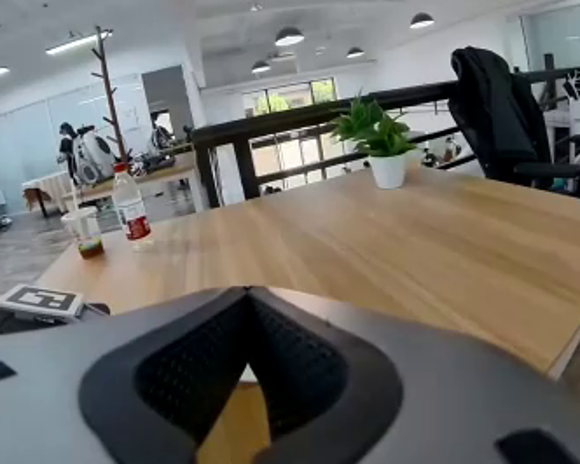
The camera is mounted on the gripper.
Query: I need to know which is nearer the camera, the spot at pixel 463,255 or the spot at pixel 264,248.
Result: spot at pixel 463,255
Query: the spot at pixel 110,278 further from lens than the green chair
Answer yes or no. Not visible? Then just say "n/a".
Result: n/a
